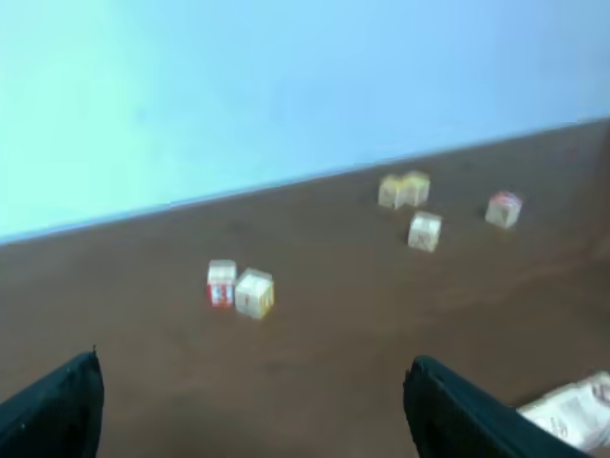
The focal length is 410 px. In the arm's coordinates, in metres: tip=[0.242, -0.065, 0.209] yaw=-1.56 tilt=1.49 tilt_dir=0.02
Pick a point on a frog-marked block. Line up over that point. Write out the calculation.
Frog-marked block: at (256, 284)
Going straight down, the gripper lands: below the picture
Offset right in the picture: about -0.009 m
Offset up in the picture: about 0.268 m
Picture right, in the arm's axes = (cos(yaw), sin(yaw)) = (cos(-1.56), sin(-1.56)) = (0.011, -1.000)
Picture up, in the arm's axes = (-sin(yaw), cos(yaw)) = (1.000, 0.011)
Move = offset right * picture right + offset up * picture up = -0.009 * (0.011, -1.000) + 0.268 * (1.000, 0.011) = (0.268, 0.012) m
New position = tip + move = (0.242, -0.065) + (0.268, 0.012) = (0.510, -0.053) m
Distance to move = sqrt(0.268^2 + 0.012^2) = 0.268 m
Lined up before moving (within 0.02 m)? 0.268 >= 0.02, so no
